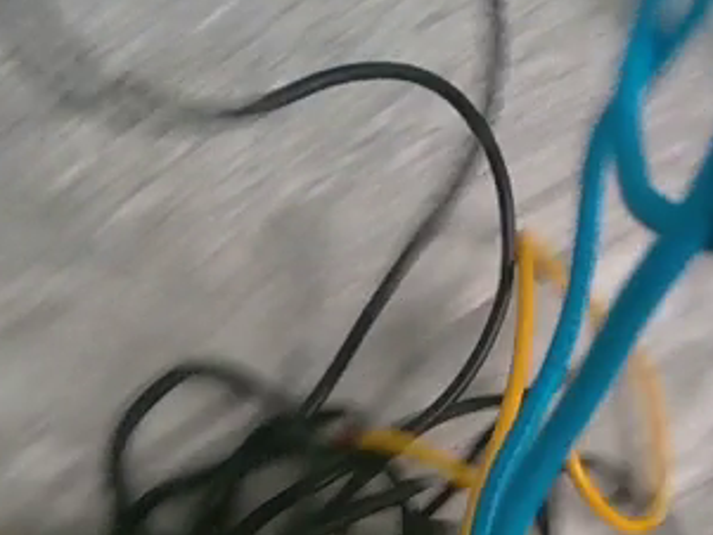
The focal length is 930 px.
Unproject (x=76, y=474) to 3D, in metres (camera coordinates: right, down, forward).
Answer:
(-0.029, 0.022, 0.102)

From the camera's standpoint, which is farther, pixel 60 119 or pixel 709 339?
pixel 709 339

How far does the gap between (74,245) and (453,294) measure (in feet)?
0.159

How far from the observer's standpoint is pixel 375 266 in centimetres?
12.4

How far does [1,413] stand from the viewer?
0.334ft

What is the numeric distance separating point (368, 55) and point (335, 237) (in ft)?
0.100

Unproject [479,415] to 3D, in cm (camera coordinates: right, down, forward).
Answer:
(1.6, 1.9, 12.1)

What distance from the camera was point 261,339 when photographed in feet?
0.376

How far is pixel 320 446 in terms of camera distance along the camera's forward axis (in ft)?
0.367

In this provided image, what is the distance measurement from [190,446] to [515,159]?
64 mm

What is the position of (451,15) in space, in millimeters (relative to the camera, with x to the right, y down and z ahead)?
(15, -39, 145)

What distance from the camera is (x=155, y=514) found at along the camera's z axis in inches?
4.06

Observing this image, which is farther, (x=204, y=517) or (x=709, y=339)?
(x=709, y=339)

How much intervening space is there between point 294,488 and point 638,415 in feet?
0.169

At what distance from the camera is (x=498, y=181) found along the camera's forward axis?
0.446 feet

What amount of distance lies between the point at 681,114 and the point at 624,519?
0.072 meters

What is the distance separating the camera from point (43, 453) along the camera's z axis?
0.334 ft

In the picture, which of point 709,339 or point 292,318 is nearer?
point 292,318

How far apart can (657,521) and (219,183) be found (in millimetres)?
74

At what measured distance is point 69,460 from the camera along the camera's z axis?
102 millimetres

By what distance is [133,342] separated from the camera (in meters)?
0.109
